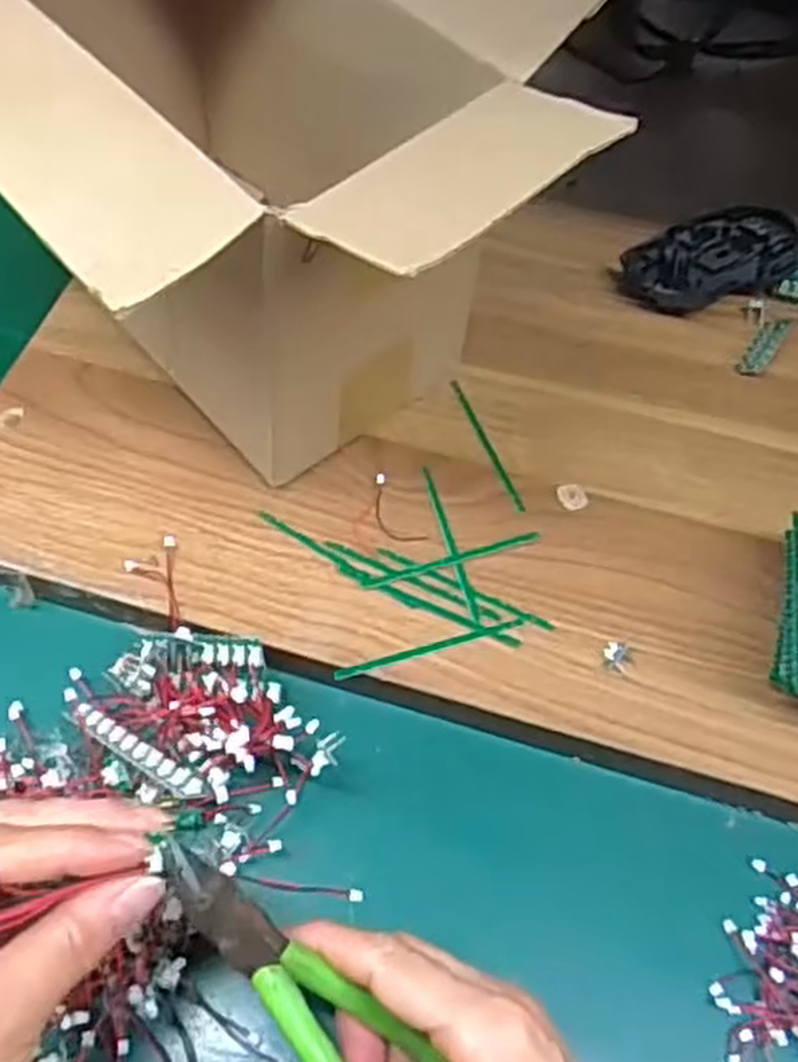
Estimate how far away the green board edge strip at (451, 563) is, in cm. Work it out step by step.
Edge pixels: (361, 584), (539, 538)
Physical size ≈ 8.6 cm
Size in pixels = √((539 - 361)² + (584 - 538)²) = 184 px
Focal length ≈ 950 px
Depth = focal length · physical size / size in pixels = 950 · 8.6 / 184 = 44.4 cm
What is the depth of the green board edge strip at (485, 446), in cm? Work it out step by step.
Edge pixels: (453, 382), (523, 512)
Physical size ≈ 7.6 cm
Size in pixels = √((523 - 453)² + (512 - 382)²) = 148 px
Depth = focal length · physical size / size in pixels = 950 · 7.6 / 148 = 48.8 cm
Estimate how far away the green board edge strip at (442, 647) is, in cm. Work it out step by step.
Edge pixels: (340, 681), (542, 621)
Physical size ≈ 9.4 cm
Size in pixels = √((542 - 340)² + (681 - 621)²) = 211 px
Depth = focal length · physical size / size in pixels = 950 · 9.4 / 211 = 42.3 cm
